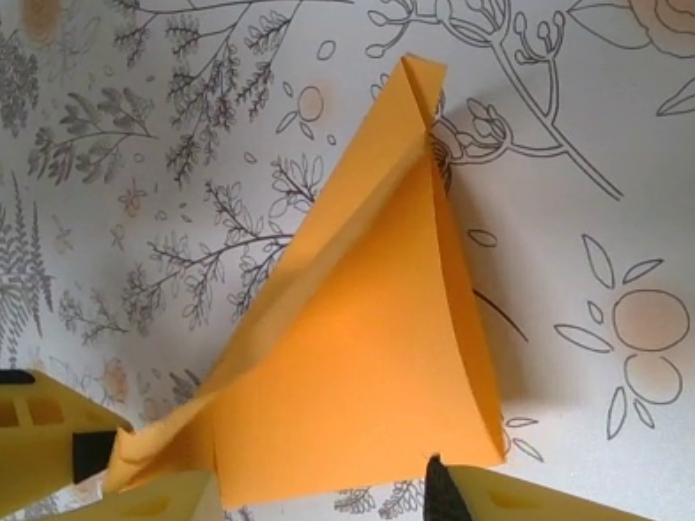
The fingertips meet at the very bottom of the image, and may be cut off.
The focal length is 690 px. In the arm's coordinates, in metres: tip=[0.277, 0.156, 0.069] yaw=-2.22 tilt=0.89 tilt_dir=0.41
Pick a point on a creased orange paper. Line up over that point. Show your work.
Creased orange paper: at (352, 373)
Spot straight below the gripper: (546, 407)
Gap right in the picture: about -0.045 m
Gap up in the picture: about 0.001 m
Picture right, in the arm's axes = (cos(yaw), sin(yaw)) = (cos(-2.22), sin(-2.22)) = (-0.605, -0.797)
Picture up, in the arm's axes = (-sin(yaw), cos(yaw)) = (0.797, -0.605)
Move = gap right * picture right + gap up * picture up = -0.045 * (-0.605, -0.797) + 0.001 * (0.797, -0.605) = (0.028, 0.035) m
Goal = tip + move = (0.277, 0.156) + (0.028, 0.035) = (0.305, 0.191) m
Length of the move = sqrt(0.028^2 + 0.035^2) = 0.045 m
Already lined up (within 0.02 m)? 0.045 >= 0.02, so no
